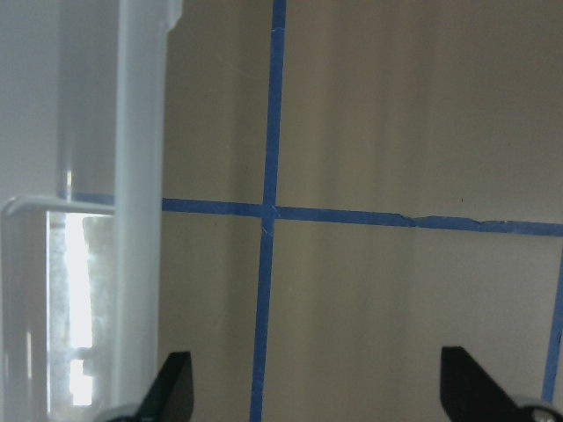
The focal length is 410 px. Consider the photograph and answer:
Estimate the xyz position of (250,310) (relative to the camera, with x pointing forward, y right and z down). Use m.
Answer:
(0.327, -0.026, 0.080)

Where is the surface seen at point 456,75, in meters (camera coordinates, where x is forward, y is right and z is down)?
(0.307, 0.130, -0.102)

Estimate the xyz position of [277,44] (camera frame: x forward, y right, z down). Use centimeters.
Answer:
(30.4, -0.4, -12.4)

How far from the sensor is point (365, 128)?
311mm

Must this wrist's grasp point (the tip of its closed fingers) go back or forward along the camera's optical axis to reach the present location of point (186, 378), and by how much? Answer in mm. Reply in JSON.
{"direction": "back", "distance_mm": 21}

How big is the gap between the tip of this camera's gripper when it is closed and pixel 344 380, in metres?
0.196

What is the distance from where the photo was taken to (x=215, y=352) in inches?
13.03

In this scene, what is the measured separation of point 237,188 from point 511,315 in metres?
0.242

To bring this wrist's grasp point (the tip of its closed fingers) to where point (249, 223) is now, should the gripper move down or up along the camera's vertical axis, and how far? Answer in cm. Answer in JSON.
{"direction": "up", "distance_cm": 4.8}

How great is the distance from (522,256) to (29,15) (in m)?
0.419

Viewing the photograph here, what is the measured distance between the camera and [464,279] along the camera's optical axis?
32.5 centimetres

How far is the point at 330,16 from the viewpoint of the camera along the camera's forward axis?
0.991 ft

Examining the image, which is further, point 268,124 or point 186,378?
point 268,124

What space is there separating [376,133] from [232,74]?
117 millimetres

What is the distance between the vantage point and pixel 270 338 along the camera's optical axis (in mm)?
330

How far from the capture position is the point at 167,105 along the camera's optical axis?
30.9 centimetres

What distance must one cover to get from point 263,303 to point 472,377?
0.219 meters

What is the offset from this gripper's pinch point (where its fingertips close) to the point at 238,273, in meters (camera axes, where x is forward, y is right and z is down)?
(0.164, -0.047, -0.008)

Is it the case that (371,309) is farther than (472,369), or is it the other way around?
(371,309)

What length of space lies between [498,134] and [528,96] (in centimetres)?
3.6

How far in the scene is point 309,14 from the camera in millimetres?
302

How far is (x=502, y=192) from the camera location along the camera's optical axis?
0.317 m

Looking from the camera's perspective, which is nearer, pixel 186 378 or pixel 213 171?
pixel 186 378

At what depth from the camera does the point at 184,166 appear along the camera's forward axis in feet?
1.031

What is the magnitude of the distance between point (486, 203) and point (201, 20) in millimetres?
257
